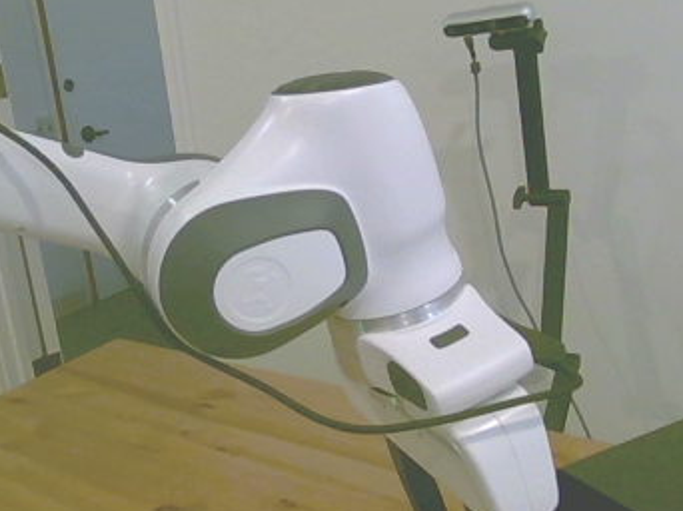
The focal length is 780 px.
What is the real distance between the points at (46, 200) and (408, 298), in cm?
22.1
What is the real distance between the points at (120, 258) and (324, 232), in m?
0.162
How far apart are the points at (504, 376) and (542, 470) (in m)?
0.055
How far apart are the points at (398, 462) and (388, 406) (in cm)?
7.4
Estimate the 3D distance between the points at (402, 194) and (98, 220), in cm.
19.1
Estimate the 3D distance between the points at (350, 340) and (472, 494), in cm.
10.8
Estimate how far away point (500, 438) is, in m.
0.404
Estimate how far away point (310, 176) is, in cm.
40.3
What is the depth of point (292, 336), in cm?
41.2
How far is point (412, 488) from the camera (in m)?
0.559
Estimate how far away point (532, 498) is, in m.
0.410
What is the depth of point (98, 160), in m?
0.487
